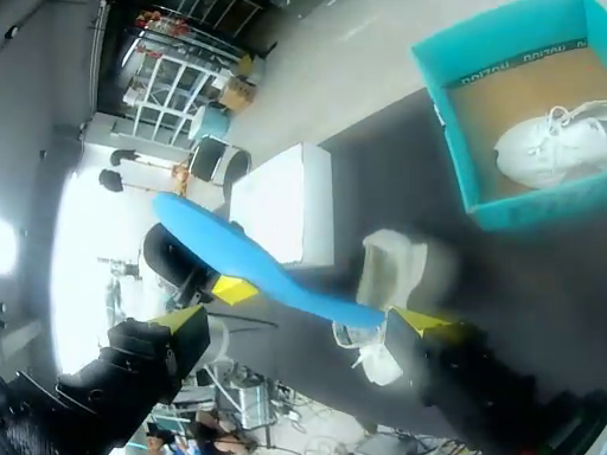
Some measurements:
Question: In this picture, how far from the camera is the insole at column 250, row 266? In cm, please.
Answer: Depth: 17.9 cm.

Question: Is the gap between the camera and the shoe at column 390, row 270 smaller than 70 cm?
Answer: Yes.

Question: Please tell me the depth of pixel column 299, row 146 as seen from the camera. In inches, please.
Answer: I'd say 23.0 in.

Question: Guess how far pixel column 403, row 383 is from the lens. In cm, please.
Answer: 39.0 cm, roughly.

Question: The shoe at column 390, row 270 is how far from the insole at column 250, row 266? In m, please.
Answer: Around 0.267 m.

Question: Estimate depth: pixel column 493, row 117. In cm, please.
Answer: About 31.4 cm from the camera.

